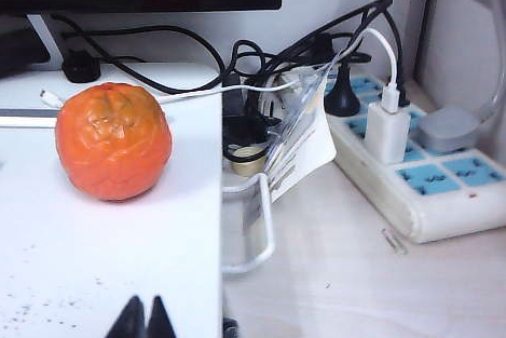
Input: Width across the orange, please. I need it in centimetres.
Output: approximately 7.0 centimeters
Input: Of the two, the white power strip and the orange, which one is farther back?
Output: the white power strip
